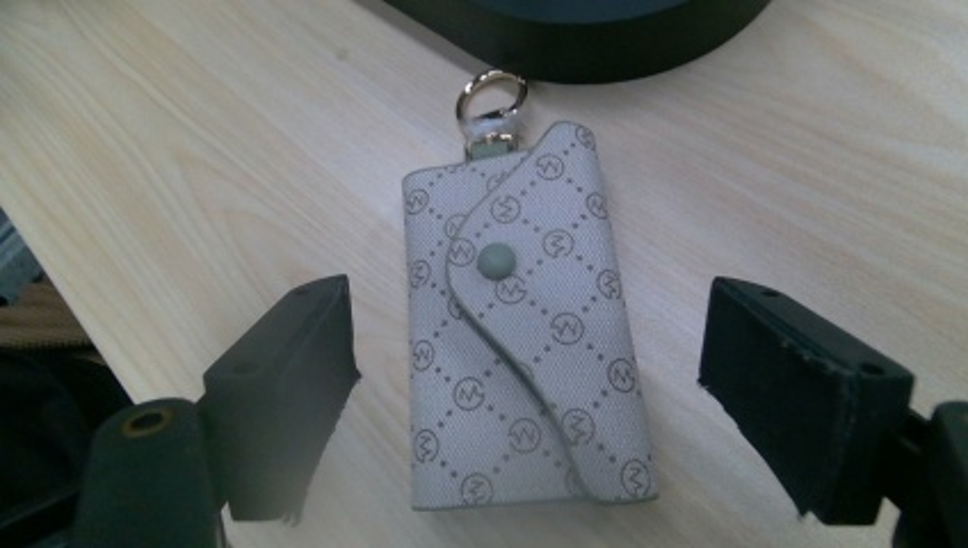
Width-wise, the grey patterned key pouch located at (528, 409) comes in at 0.060 m.
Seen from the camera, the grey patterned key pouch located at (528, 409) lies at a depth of 0.128 m.
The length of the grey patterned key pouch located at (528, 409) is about 0.099 m.
